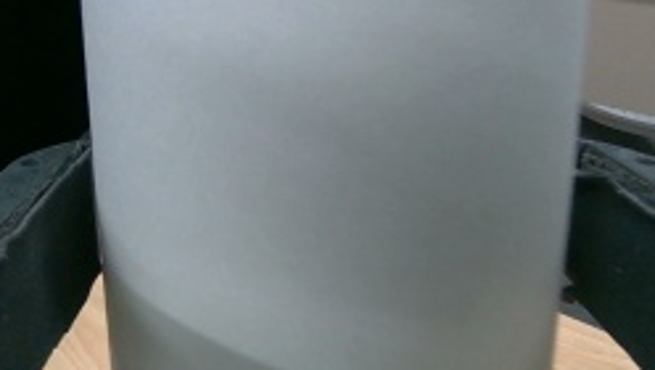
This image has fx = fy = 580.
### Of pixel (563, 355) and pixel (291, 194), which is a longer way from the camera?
pixel (563, 355)

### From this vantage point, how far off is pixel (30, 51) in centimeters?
128.1 cm

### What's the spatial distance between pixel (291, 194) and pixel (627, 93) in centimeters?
152.9 cm

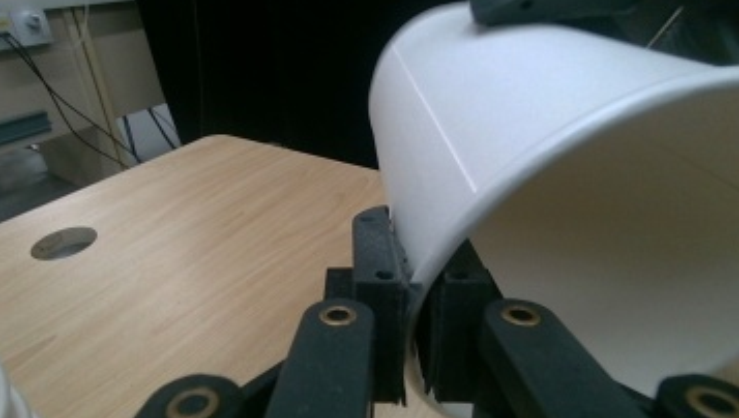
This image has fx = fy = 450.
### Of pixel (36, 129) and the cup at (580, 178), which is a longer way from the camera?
pixel (36, 129)

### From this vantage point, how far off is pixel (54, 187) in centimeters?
172.6 cm

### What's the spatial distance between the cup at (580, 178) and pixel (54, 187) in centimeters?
204.4 cm

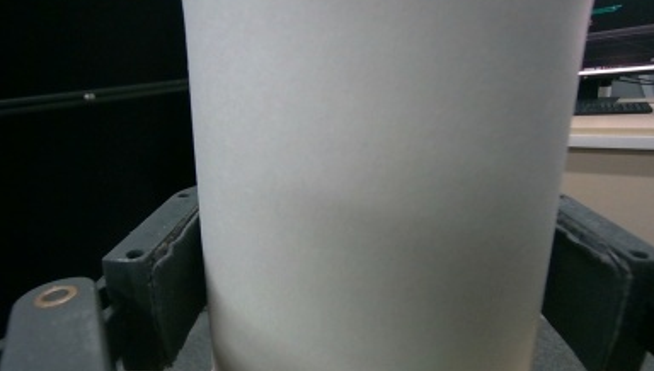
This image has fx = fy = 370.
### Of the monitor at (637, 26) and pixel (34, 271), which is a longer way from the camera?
the monitor at (637, 26)

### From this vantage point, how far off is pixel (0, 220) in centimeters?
100.8 cm

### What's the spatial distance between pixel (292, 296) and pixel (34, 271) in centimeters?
135.2 cm

